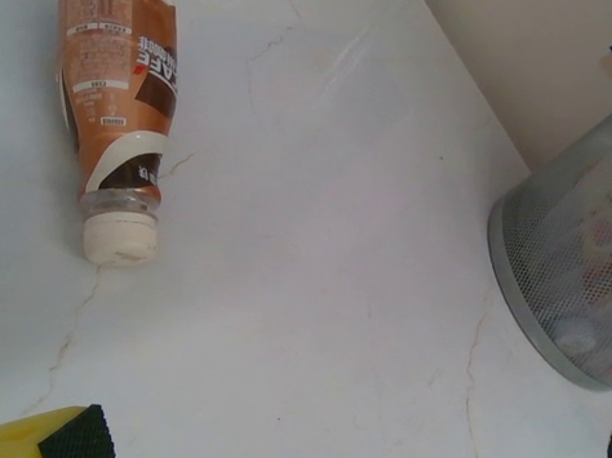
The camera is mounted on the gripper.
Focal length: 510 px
remaining gripper advance to the white cap at [119, 239]	13.9 cm
the bottle at [119, 58] vertical alignment error from the gripper's centerline, hand camera	up 4.6 cm
the bottle at [119, 58] depth from viewpoint	24.4 cm
end effector lateral offset to the bottle at [119, 58]	left 11.4 cm
the white cap at [119, 239] left-right relation to gripper	left
